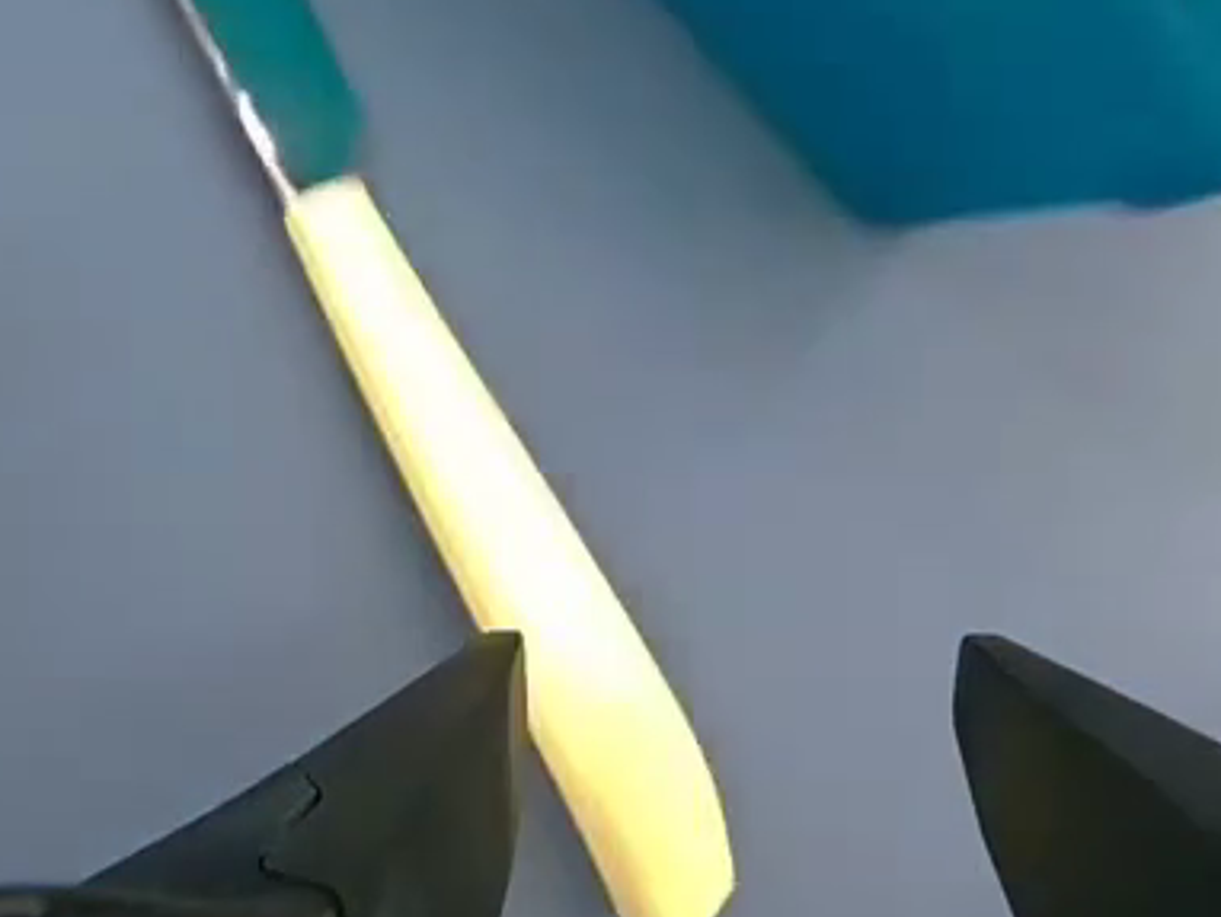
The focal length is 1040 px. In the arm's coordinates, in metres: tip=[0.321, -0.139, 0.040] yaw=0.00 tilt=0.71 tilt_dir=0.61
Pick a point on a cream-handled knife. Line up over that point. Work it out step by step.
Cream-handled knife: at (500, 551)
Spot straight below the gripper: (624, 655)
Error right in the image ≈ -0.015 m
Error up in the image ≈ 0.013 m
Image right, in the arm's axes = (cos(yaw), sin(yaw)) = (cos(0.00), sin(0.00)) = (1.000, 0.000)
Image up, in the arm's axes = (-sin(yaw), cos(yaw)) = (0.000, 1.000)
Move = error right × image right + error up × image up = -0.015 × (1.000, 0.000) + 0.013 × (0.000, 1.000) = (-0.015, 0.013) m
Goal = tip + move = (0.321, -0.139) + (-0.015, 0.013) = (0.306, -0.126) m
Length of the move = √((-0.015)² + 0.013²) = 0.01985 m
Lined up already (within 0.02 m)? 0.01985 < 0.02, so yes
